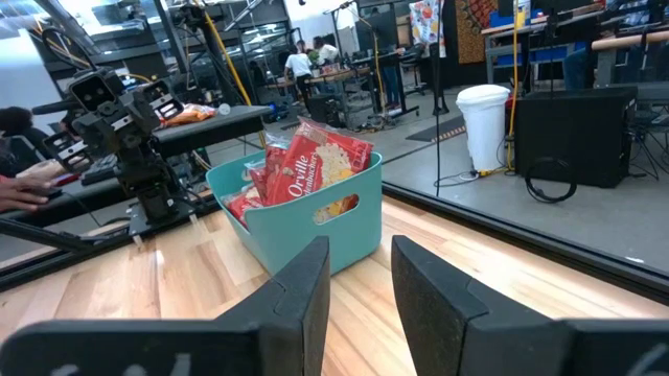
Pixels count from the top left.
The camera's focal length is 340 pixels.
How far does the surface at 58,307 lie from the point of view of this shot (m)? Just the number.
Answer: 0.481
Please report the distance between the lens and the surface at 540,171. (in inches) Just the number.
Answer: 87.1
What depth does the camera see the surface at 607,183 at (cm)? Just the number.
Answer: 201.0
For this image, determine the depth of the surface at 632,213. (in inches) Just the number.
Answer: 69.7
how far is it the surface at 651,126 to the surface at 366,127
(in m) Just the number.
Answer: 3.197
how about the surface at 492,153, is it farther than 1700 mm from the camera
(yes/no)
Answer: yes
